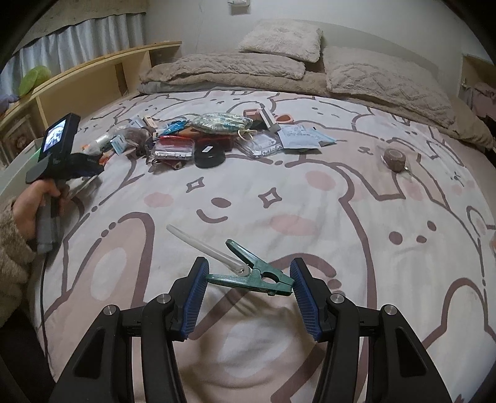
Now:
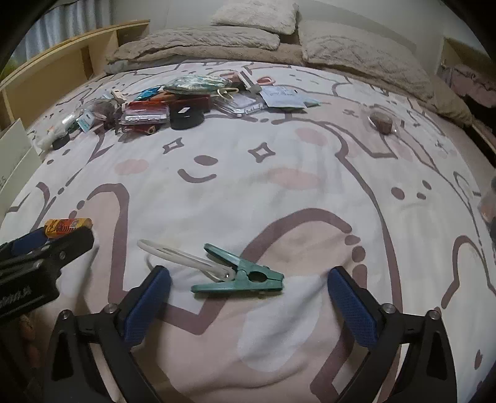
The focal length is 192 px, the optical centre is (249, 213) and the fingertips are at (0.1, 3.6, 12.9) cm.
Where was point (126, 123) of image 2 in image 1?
[155, 157]
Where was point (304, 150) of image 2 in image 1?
[310, 195]
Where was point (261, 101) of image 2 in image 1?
[278, 142]
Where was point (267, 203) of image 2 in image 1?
[265, 246]
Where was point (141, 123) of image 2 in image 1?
[169, 158]
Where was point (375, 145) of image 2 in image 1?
[384, 186]
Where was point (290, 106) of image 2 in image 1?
[305, 147]
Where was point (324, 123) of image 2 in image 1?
[336, 164]
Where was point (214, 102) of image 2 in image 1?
[235, 141]
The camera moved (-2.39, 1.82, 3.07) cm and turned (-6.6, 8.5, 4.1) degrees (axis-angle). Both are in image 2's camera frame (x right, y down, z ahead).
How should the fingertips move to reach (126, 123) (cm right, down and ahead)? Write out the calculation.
Same point in image 1: (155, 157)
Lens distortion: too large to triangulate
Estimated depth: about 20.0 cm
Right of the camera: about -16.9 cm
Down from the camera: about -12.2 cm
From the fingertips = (right, down, depth) - fingertips = (-16.9, -12.2, 20.0) - (0.1, 3.6, 12.9) = (-17.0, -15.8, 7.1) cm
Is that point where the fingertips would close? no
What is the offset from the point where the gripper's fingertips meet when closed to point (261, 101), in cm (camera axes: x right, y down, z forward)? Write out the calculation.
Same point in image 1: (278, 142)
Lens distortion: significant, but it mostly cancels in the depth
Without the rotation = (278, 142) rotated by (6.6, -8.5, -4.1) degrees = (244, 115)
Shift in x = 244 - 261 = -17 px
Pixels from centre = 244 - 249 = -5 px
Depth = (focal length * move right - pixels from centre * move ahead) / shift = (192 * (-2.39) - (-5) * 3.07) / (-17) = (-458.88 - (-15.35)) / (-17) = -443.53 / (-17) = 26.1 cm
Right of the camera: about 1.9 cm
Down from the camera: about -17.3 cm
From the fingertips = (right, down, depth) - fingertips = (1.9, -17.3, 26.1) - (0.1, 3.6, 12.9) = (1.8, -20.9, 13.2) cm
Is that point where the fingertips would close? no
